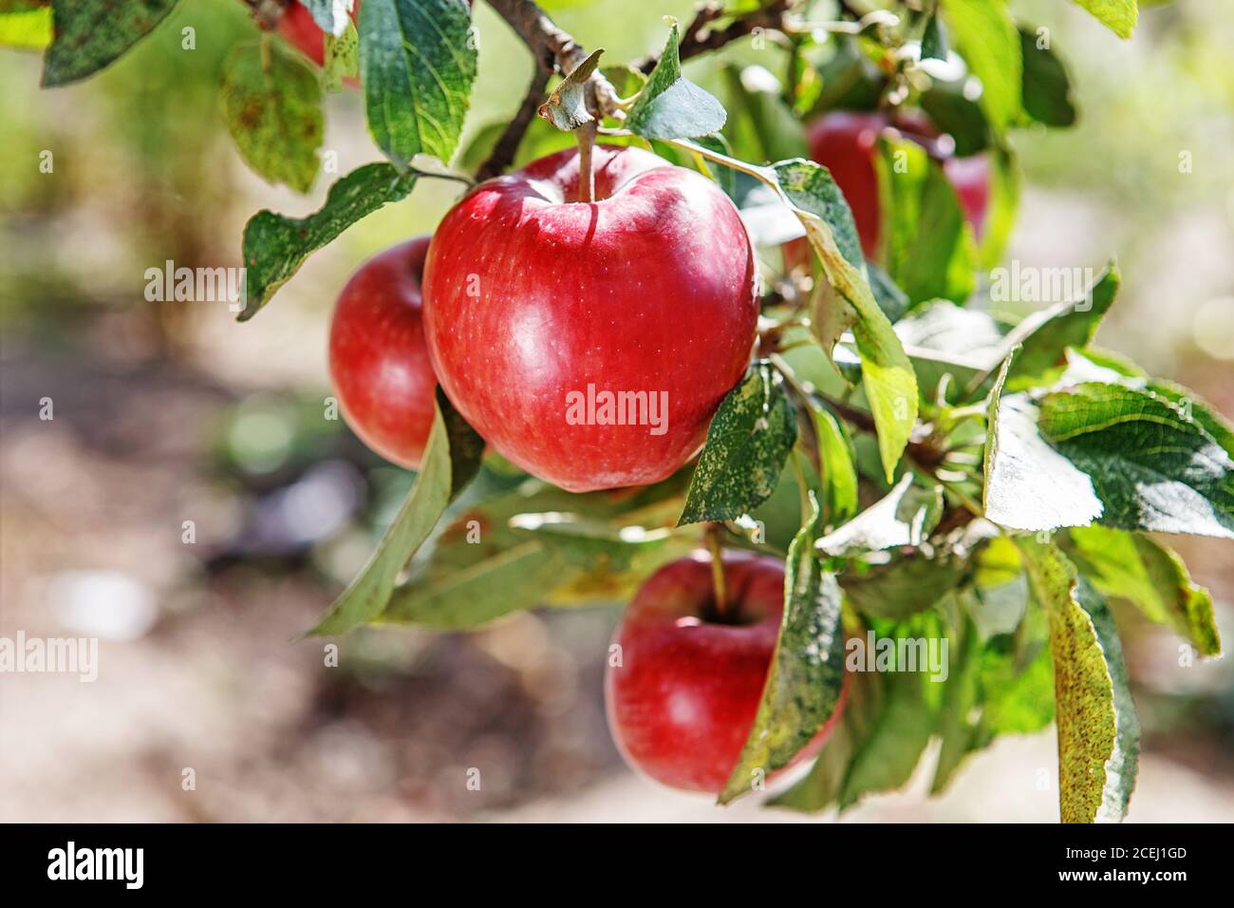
Prompt: Estimate the red apple at (592,314)'s real width, not how big it looks in the image. Use millimetres.
Response: 72

Prompt: Estimate the apple stem at (717,567)'s real width, not how big it looks in the image. Use millimetres.
Response: 3

Prompt: I'd like the real length of the apple stem at (717,567), please. Use millimetres.
Response: 26

Prompt: Tell me how long the green leaf at (862,305) is, end to end. Use millimetres.
Response: 72

